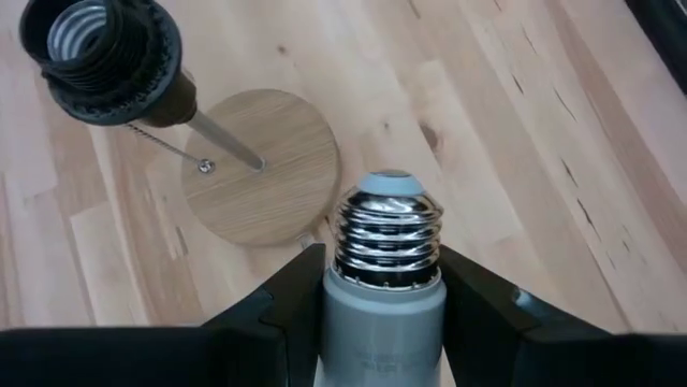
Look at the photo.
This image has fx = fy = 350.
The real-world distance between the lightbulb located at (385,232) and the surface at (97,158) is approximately 37.1 centimeters.
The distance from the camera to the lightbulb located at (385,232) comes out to 7.8 centimeters.
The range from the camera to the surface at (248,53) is 34.5 centimeters.
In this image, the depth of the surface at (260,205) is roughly 28.4 centimeters.
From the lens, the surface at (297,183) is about 28.3 centimeters away.
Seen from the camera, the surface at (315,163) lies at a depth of 28.5 centimeters.
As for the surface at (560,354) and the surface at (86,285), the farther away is the surface at (86,285).
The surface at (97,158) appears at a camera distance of 34.3 centimeters.
